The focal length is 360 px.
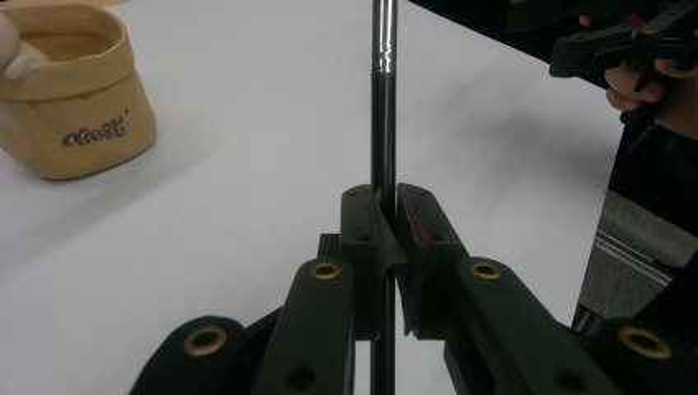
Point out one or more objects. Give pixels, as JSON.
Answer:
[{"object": "barrel", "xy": [382, 33]}]

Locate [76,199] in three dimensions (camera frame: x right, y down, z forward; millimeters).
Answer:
(-166, 2, 216)

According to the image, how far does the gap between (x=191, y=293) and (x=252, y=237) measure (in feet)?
0.155

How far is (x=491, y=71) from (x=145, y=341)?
16.58 inches

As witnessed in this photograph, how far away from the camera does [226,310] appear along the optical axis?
0.191m

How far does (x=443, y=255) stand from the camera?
0.079 meters

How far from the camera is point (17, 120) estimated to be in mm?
188

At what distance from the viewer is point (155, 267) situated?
199 millimetres

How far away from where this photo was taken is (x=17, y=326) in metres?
0.169

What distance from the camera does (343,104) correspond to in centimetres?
32.7

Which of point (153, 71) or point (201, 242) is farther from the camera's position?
point (153, 71)

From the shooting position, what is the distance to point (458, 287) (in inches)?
2.79

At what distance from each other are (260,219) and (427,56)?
0.962ft

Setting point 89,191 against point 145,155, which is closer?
point 89,191

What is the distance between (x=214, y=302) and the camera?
0.632ft

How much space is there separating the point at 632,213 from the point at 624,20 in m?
1.559

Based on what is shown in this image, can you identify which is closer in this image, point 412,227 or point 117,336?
point 412,227

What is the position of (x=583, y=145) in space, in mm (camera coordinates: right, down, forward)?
(235, -51, 353)
